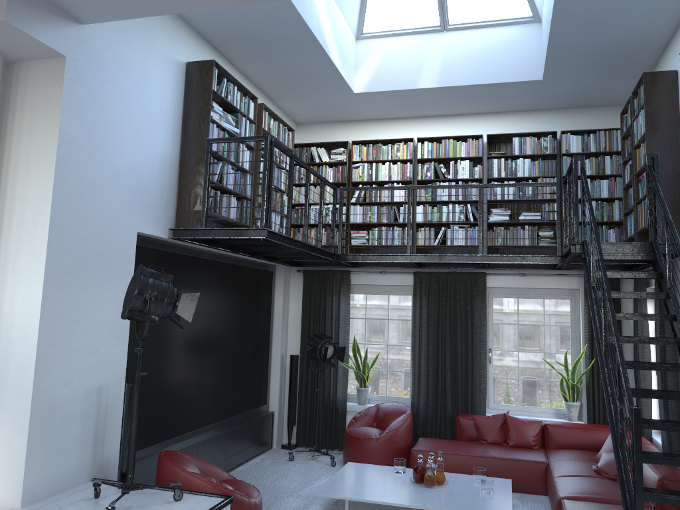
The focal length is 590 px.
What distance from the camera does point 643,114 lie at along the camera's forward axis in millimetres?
5639

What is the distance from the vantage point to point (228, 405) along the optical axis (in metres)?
6.74

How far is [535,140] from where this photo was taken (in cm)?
743

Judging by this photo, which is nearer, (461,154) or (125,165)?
(125,165)

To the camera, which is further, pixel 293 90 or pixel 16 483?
pixel 293 90

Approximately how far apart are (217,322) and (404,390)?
9.24ft

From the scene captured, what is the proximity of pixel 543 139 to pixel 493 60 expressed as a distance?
4.04 ft

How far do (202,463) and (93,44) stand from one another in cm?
340

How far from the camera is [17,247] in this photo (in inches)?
157

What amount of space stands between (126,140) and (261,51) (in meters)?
2.09

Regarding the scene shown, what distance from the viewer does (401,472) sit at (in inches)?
231

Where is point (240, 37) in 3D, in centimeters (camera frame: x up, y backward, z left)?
(196, -594, 101)

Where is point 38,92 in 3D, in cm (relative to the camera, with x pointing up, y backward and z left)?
(98, -414, 212)

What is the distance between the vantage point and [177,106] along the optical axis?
18.0ft

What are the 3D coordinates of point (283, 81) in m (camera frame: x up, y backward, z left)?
(1.79, -7.04, 0.67)

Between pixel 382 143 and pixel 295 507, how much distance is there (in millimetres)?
4718

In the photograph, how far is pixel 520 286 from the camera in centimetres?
748

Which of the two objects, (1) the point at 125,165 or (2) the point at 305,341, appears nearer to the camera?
(1) the point at 125,165

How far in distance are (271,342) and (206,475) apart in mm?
3228

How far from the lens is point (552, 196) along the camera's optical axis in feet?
23.9

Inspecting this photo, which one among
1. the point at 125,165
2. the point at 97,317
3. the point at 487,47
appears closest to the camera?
the point at 97,317

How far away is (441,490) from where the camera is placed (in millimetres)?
5364

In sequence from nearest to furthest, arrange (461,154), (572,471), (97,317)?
1. (97,317)
2. (572,471)
3. (461,154)
